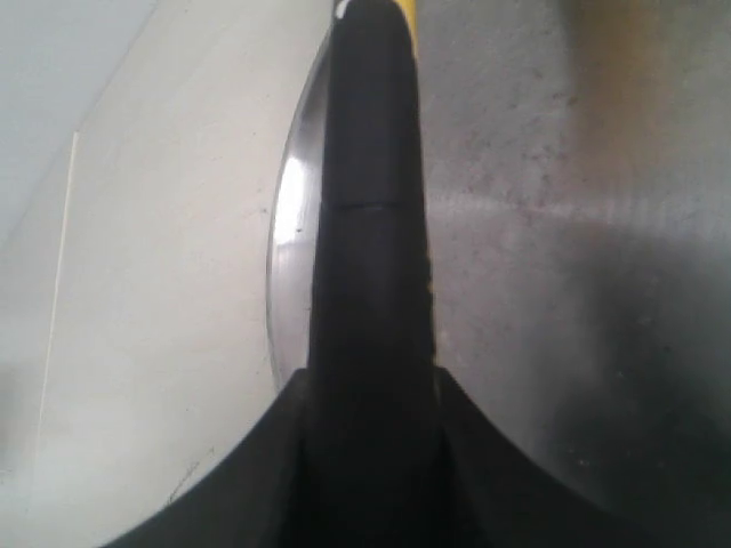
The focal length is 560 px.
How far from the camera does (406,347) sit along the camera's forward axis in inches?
3.25

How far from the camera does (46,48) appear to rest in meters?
0.509

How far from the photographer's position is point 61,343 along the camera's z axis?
0.537 metres

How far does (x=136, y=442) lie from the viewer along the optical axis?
1.119 ft

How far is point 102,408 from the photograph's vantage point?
0.404 m

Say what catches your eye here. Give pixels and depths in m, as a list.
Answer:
- handle (366, 227): 0.090 m
- brushed plate (548, 285): 0.136 m

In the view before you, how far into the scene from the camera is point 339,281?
0.286ft

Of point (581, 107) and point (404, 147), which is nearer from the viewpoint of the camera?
point (404, 147)

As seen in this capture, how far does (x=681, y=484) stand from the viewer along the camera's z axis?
104 mm

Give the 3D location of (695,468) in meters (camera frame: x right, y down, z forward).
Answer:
(0.060, 0.039, 0.103)

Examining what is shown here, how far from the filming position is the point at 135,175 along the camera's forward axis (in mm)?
436

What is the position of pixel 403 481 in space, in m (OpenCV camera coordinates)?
(0.005, 0.031, 0.076)

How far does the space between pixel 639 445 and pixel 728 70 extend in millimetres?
76

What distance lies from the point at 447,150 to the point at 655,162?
60mm

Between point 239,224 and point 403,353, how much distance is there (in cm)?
21.1

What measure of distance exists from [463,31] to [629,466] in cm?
12.3

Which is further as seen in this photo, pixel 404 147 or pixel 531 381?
pixel 531 381

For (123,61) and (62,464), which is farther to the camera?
(123,61)
